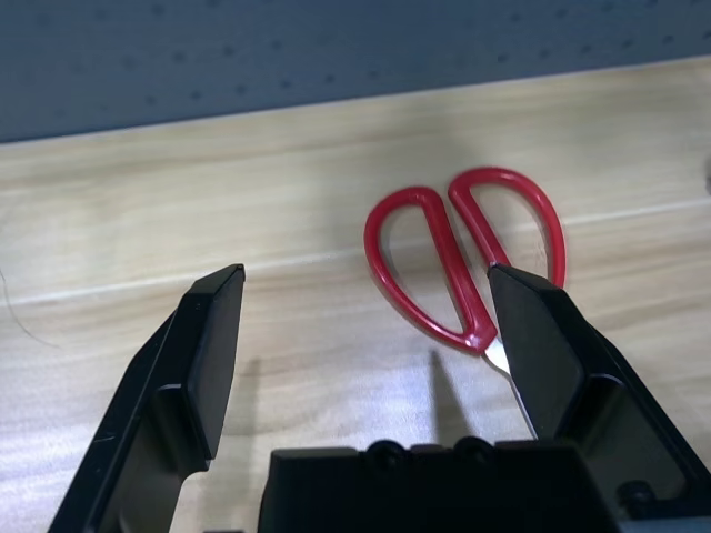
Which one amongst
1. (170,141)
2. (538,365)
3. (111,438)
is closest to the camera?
(111,438)

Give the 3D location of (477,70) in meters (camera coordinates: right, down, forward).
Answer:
(0.069, -0.111, 0.244)

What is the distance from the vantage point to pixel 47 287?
0.218m

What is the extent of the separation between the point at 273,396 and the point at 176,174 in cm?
13.5

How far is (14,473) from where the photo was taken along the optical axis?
0.179 metres

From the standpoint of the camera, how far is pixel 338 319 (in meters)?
0.197

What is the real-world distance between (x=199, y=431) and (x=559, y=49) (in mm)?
261

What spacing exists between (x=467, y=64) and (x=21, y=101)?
0.223 m

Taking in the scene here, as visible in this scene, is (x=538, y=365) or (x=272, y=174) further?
(x=272, y=174)

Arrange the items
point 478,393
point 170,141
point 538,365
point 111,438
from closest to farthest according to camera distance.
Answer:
point 111,438
point 538,365
point 478,393
point 170,141

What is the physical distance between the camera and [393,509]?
0.055m

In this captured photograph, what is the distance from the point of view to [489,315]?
19.1cm

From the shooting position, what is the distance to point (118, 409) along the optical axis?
0.243ft

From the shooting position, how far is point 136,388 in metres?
0.078

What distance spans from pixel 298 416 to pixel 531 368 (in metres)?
0.106

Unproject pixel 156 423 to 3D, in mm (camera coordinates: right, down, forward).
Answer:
(-36, 28, 78)

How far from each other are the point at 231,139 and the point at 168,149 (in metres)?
0.038

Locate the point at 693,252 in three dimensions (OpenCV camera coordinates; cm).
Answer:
(16.2, -0.8, 20.6)

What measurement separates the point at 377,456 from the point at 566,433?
50mm

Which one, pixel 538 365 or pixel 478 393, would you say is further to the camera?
pixel 478 393

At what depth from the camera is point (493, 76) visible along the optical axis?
0.820 feet

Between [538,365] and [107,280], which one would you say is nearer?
[538,365]

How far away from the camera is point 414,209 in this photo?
222 mm
